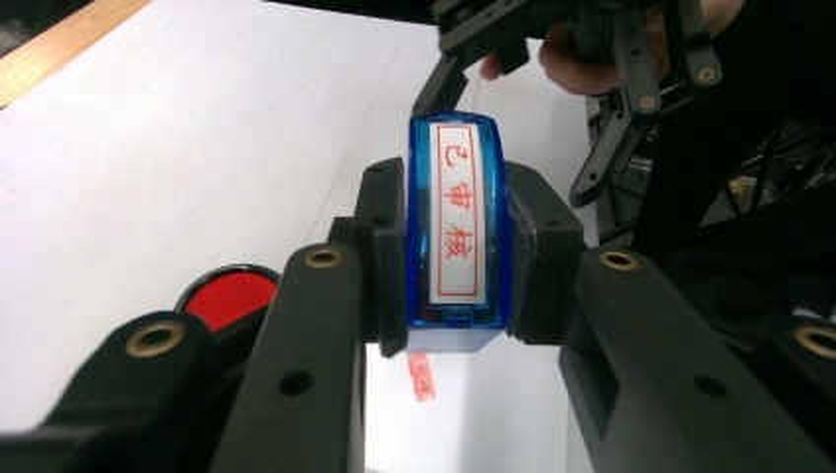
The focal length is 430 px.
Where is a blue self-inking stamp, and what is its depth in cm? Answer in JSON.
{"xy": [456, 200], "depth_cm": 8.6}
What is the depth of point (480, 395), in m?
0.233
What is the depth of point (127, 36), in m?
0.443
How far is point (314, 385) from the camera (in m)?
0.053
